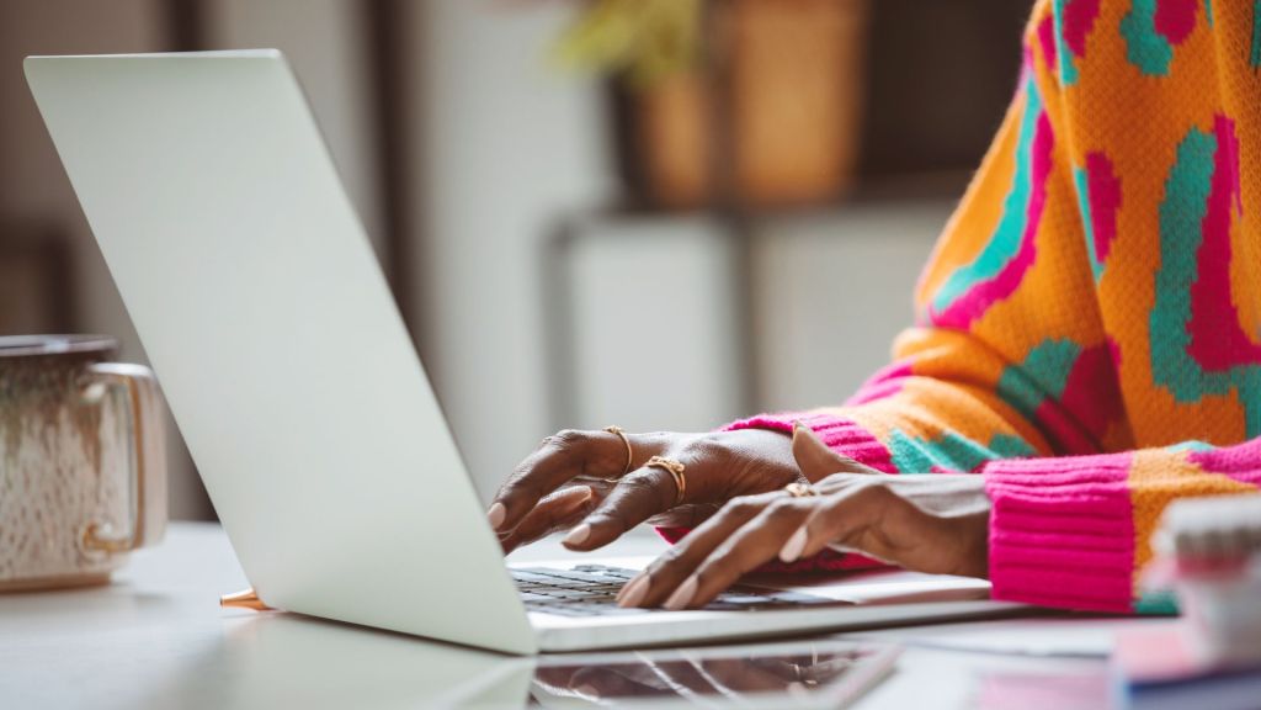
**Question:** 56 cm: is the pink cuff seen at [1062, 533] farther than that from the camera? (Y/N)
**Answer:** Y

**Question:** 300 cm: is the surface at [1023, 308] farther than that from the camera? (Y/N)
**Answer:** N

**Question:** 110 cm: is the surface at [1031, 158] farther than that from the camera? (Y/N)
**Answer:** Y

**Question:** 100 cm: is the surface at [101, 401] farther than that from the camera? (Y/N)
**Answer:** Y

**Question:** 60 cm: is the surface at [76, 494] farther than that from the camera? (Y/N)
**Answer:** Y

